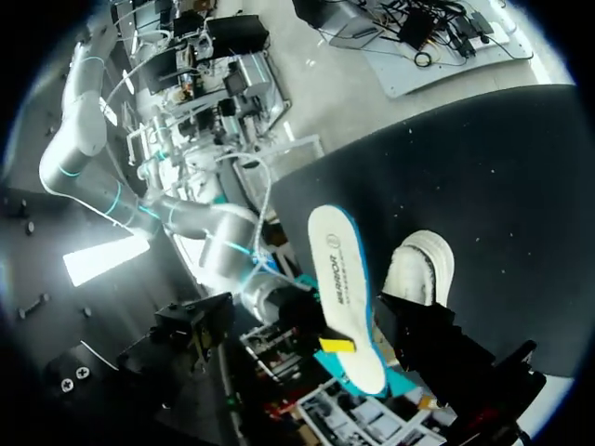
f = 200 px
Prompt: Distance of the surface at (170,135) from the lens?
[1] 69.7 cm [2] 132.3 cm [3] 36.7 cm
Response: 2

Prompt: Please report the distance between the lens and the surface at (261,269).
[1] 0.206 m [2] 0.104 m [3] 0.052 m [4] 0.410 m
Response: 4

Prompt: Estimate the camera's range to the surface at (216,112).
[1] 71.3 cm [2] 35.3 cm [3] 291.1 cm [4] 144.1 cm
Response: 3

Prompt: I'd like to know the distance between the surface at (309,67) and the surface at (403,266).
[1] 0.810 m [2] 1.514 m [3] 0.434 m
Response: 2

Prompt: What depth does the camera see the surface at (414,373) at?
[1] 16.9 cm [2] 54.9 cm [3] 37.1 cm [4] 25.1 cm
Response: 3

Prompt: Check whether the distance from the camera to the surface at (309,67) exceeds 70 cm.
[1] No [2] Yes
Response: 2

